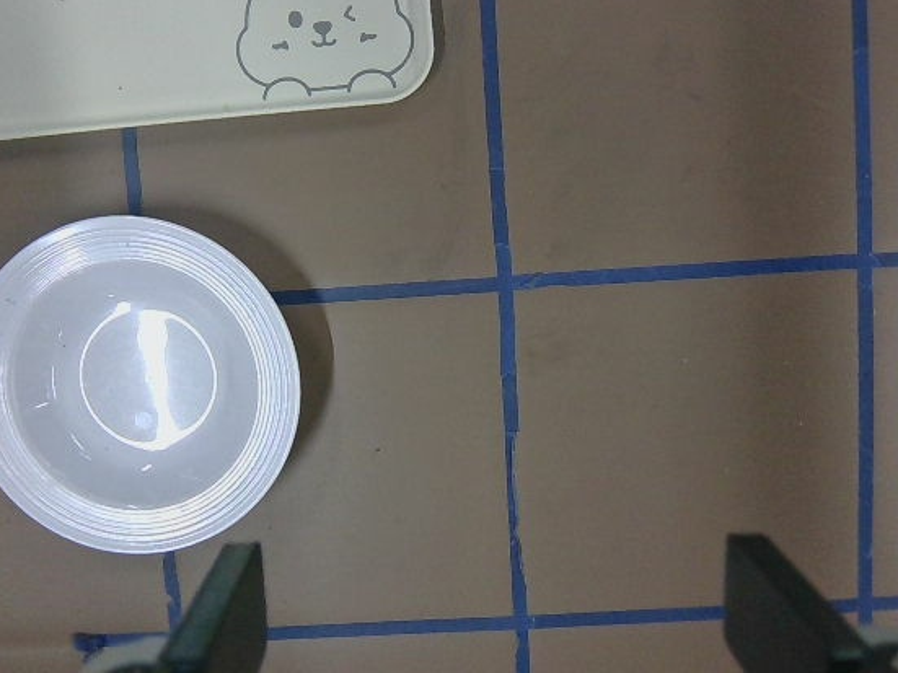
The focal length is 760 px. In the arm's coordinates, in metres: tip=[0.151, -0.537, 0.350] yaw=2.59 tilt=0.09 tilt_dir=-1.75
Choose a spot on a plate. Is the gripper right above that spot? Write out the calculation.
Plate: pixel (131, 375)
Where the gripper would land: (470, 350)
Offset right in the picture: about -0.232 m
Offset up in the picture: about -0.012 m
Picture right, in the arm's axes = (cos(yaw), sin(yaw)) = (cos(2.59), sin(2.59)) = (-0.852, 0.524)
Picture up, in the arm's axes = (-sin(yaw), cos(yaw)) = (-0.524, -0.852)
Move = offset right * picture right + offset up * picture up = -0.232 * (-0.852, 0.524) + (-0.012) * (-0.524, -0.852) = (0.204, -0.111) m
Goal = tip + move = (0.151, -0.537) + (0.204, -0.111) = (0.355, -0.648) m
Length of the move = sqrt(0.204^2 + (-0.111)^2) = 0.232 m
Lined up (within 0.02 m)? 0.232 >= 0.02, so no
